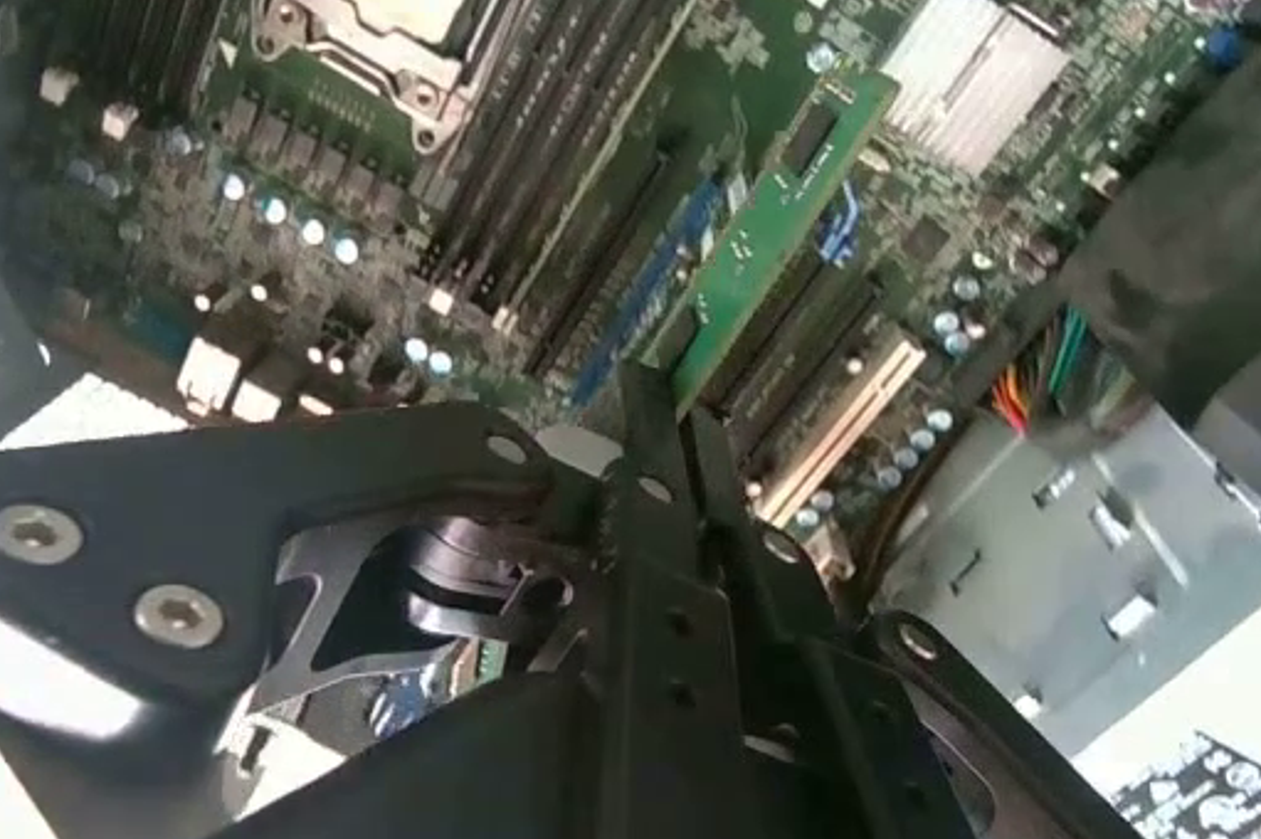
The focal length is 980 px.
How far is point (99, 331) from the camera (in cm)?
33.9
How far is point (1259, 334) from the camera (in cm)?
20.9
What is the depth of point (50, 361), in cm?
31.9
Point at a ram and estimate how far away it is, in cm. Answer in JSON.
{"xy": [785, 215], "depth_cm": 15.9}
